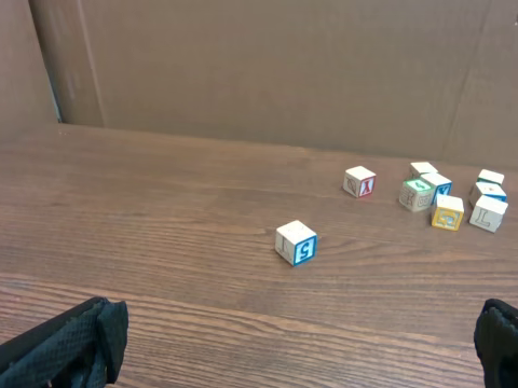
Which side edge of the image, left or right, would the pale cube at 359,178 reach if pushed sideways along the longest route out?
left
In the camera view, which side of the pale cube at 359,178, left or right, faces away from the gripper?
right
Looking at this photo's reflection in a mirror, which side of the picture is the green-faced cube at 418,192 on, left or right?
left
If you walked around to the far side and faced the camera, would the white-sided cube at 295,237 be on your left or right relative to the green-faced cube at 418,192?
right
